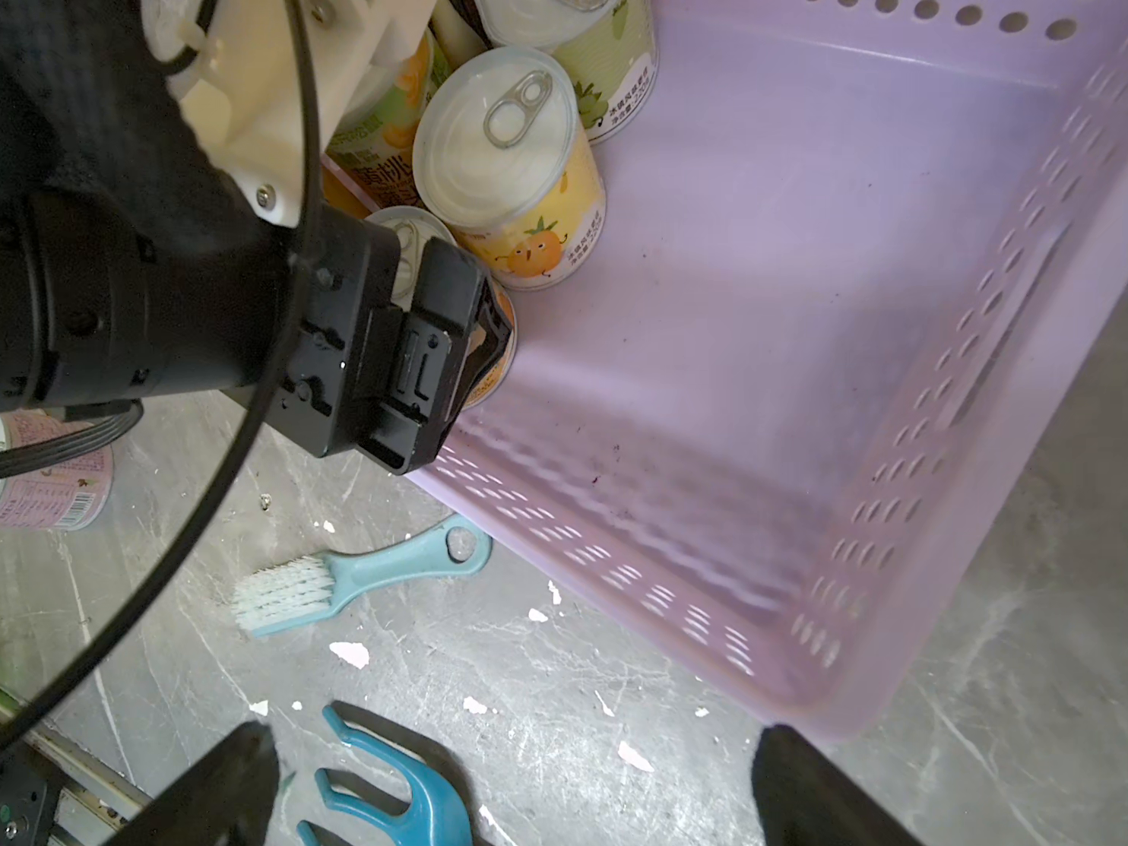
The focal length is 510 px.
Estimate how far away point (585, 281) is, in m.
0.262
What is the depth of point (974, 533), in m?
0.131
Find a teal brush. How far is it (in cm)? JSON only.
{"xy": [294, 594], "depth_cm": 28.5}
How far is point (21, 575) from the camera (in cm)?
39.4
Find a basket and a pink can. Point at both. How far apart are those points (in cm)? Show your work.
Basket: at (892, 182), depth ≈ 21.8 cm
Pink can: at (51, 499), depth ≈ 33.9 cm
Offset across the image ≈ 48.4 cm
Depth offset = 33.9 − 21.8 = 12.1 cm
Total distance = √(offset across the image² + depth offset²) = √(48.4² + 12.1²) = 49.9 cm
